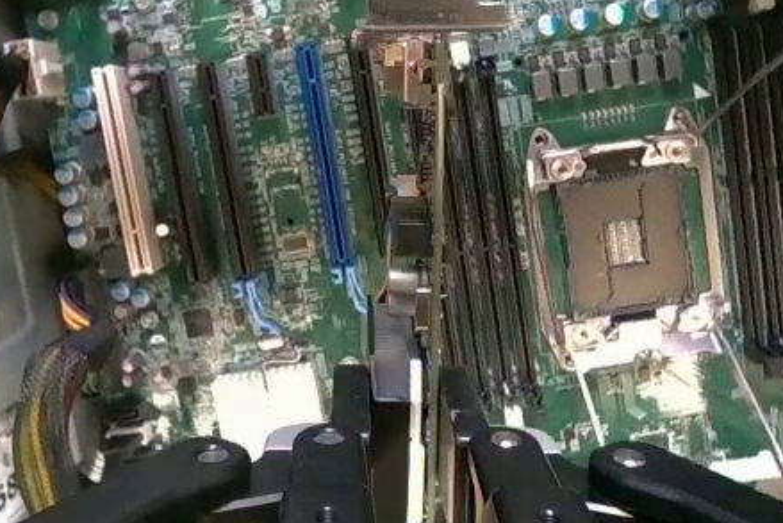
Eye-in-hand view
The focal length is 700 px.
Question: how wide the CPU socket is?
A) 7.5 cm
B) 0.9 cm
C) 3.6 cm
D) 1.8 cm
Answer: A

